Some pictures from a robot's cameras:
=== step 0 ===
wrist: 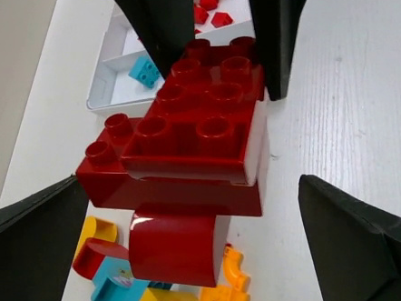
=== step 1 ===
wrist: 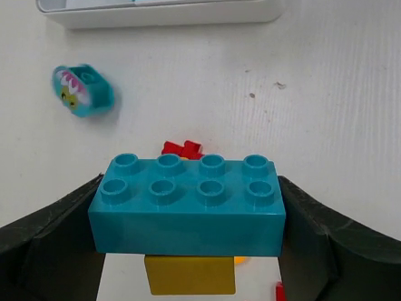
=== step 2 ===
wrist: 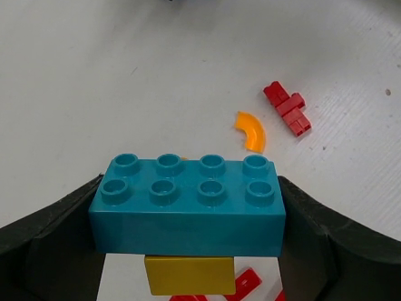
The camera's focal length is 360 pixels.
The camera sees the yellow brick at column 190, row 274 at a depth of 5.1 inches.
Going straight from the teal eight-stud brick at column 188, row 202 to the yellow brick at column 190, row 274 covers 1.2 inches.
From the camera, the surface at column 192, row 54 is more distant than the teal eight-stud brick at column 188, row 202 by 9.9 inches.
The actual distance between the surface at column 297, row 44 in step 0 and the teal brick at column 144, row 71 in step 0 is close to 7.8 inches.
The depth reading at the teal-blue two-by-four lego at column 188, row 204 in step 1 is 4.6 inches.
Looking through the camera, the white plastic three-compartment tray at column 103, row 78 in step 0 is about 20.7 inches away.
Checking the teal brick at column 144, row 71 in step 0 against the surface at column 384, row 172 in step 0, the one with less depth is the surface at column 384, row 172 in step 0.
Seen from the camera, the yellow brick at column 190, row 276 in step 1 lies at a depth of 5.1 inches.
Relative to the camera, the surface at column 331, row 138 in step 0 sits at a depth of 13.4 inches.
